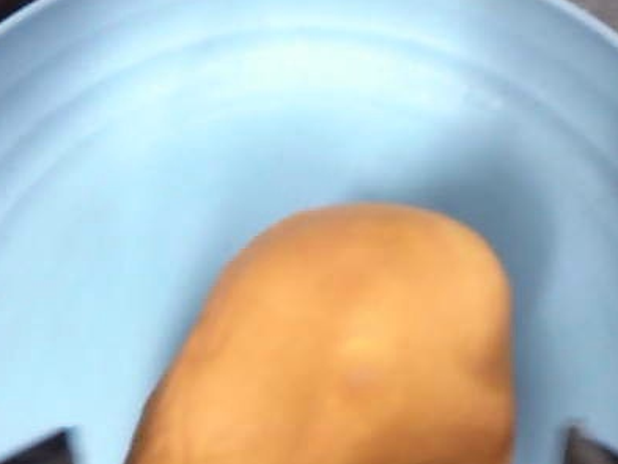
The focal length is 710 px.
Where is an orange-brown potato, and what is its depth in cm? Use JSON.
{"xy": [320, 460], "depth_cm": 9.8}
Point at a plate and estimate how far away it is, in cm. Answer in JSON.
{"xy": [22, 249], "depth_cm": 16.0}
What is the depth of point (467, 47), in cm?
15.2
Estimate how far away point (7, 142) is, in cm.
15.5
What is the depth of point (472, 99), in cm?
15.6
